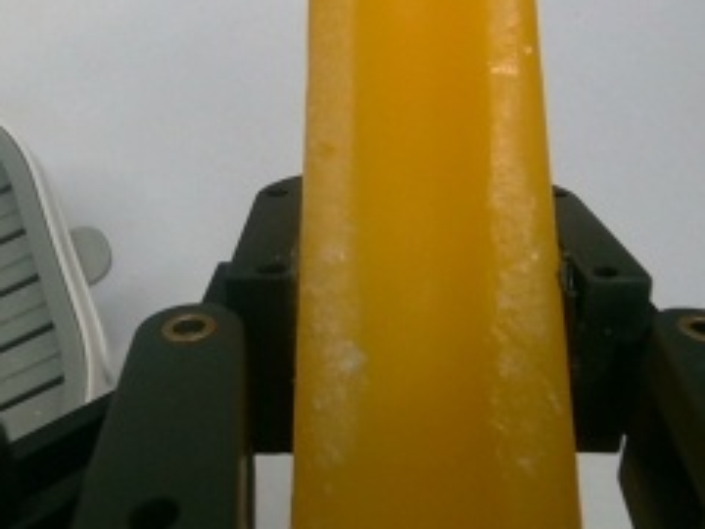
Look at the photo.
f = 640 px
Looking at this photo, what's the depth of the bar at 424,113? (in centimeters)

8.3 centimeters

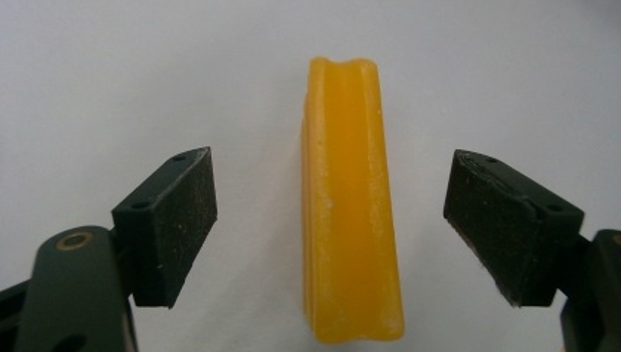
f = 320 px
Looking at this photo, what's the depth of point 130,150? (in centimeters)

18.1 centimeters

